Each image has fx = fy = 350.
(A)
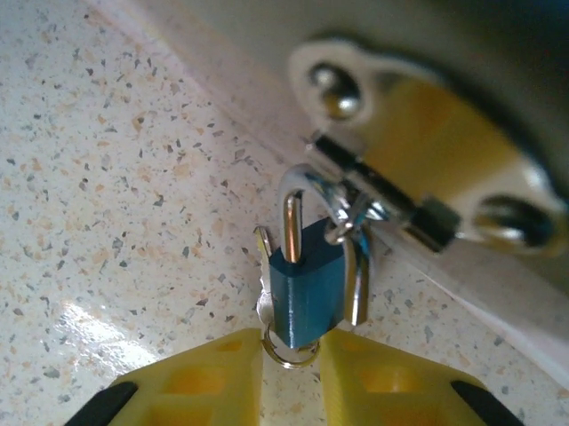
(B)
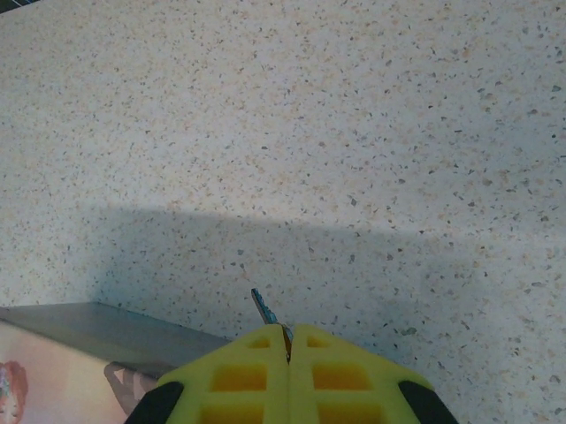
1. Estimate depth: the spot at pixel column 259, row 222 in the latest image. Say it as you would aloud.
Twenty-two centimetres
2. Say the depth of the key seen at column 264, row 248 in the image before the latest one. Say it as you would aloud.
Ten centimetres
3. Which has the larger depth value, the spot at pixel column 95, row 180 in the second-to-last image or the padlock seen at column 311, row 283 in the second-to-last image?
The spot at pixel column 95, row 180 in the second-to-last image
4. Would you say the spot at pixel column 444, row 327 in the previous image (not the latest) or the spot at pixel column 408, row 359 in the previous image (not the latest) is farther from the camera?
The spot at pixel column 444, row 327 in the previous image (not the latest)
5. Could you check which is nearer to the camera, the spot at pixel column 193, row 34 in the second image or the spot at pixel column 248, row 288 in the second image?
The spot at pixel column 248, row 288 in the second image
